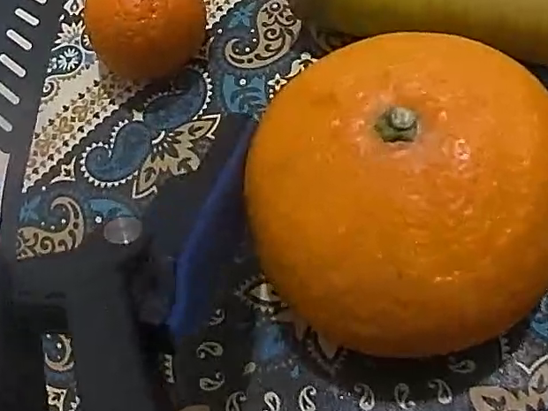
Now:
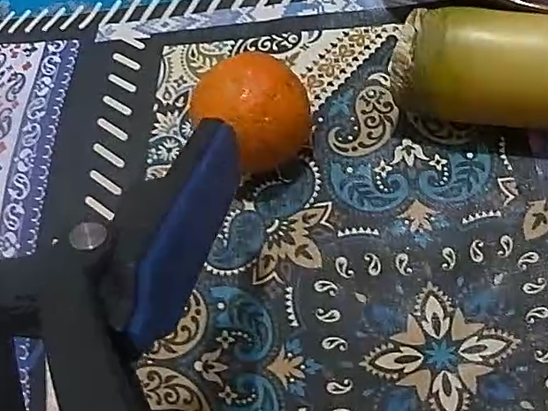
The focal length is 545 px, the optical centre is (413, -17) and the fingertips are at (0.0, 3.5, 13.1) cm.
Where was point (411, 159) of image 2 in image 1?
[307, 73]
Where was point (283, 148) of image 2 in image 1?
[170, 51]
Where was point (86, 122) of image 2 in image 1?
out of view
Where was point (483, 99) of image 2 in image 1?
[386, 8]
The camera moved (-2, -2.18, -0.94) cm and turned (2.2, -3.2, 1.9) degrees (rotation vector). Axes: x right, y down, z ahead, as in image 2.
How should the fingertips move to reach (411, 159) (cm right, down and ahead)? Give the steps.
In image 1: (307, 73)
Lens distortion: small
Corrected for the turn = (307, 73) rotated by (-2.2, 3.2, -1.9) degrees = (341, 97)
Parallax in x = 341 - 411 = -70 px
Pixels from centre = 341 - 413 = -72 px
Depth = (focal length × move right - pixels from centre × move ahead) / parallax = (545 × (-2) - (-72) × (-0.94)) / (-70) = (-1090 - 67.68) / (-70) = -1157.68 / (-70) = 16.5 cm
Right of the camera ≈ -0.1 cm
Down from the camera ≈ 5.6 cm
From the fingertips = (right, down, depth) - fingertips = (-0.1, 5.6, 16.5) - (0.0, 3.5, 13.1) = (-0.1, 2.1, 3.4) cm
If I closed now, would that point be between the fingertips? no
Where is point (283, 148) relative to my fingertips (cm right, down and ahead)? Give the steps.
In image 1: (170, 51)
Lens distortion: too large to triangulate
Estimated depth ≈ 14.8 cm
Right of the camera ≈ -3.7 cm
Down from the camera ≈ 4.8 cm
From the fingertips = (right, down, depth) - fingertips = (-3.7, 4.8, 14.8) - (0.0, 3.5, 13.1) = (-3.7, 1.3, 1.7) cm
If I closed now, would that point be between the fingertips? maybe
